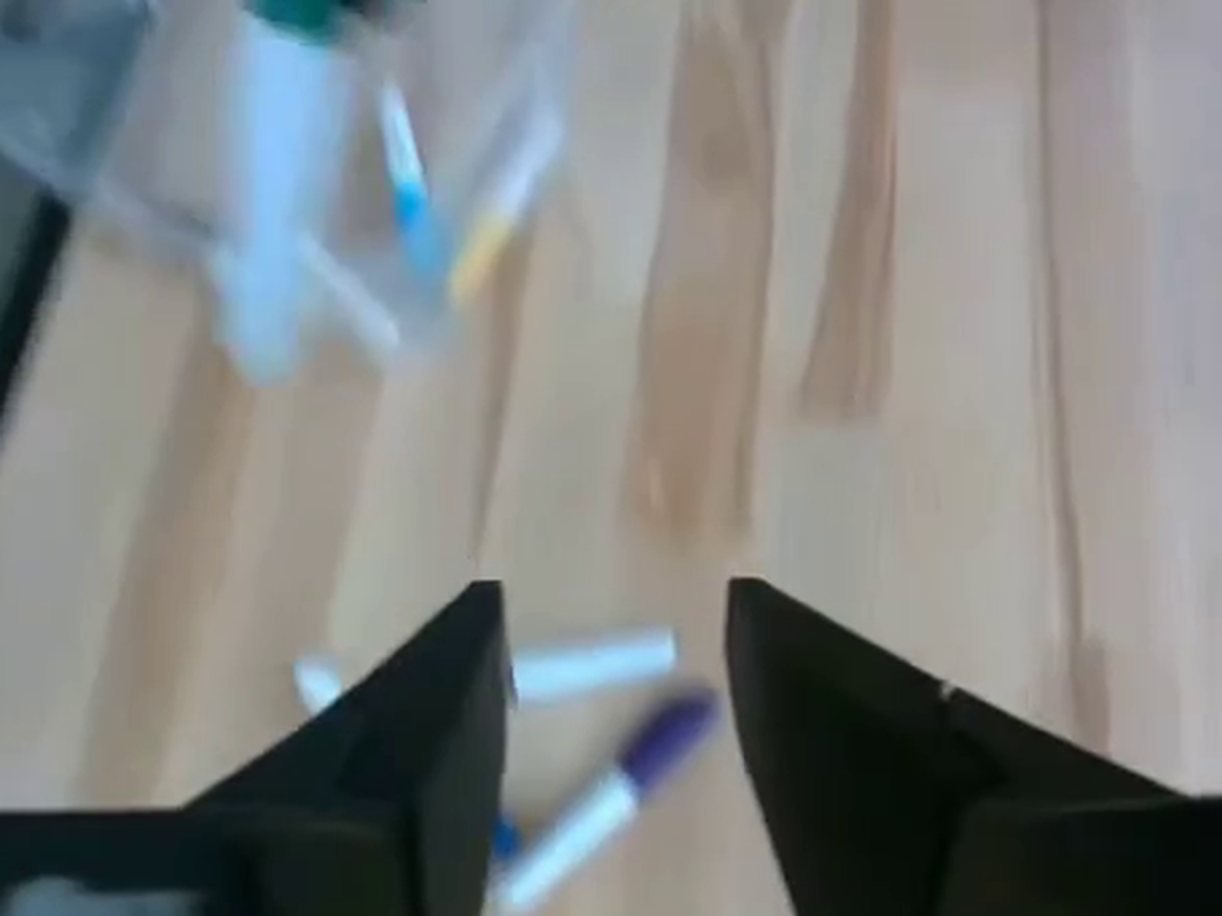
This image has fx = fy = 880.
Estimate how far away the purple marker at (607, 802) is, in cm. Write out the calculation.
Real span ≈ 9.1 cm
Edge pixels: (499, 913), (713, 694)
Span in the image = sqrt((713 - 499)^2 + (913 - 694)^2) = 306 px
Distance = focal length * real span / span in the image = 880 * 9.1 / 306 = 26.2 cm
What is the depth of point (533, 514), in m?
0.295
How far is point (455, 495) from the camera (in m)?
0.300
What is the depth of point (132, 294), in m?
0.337
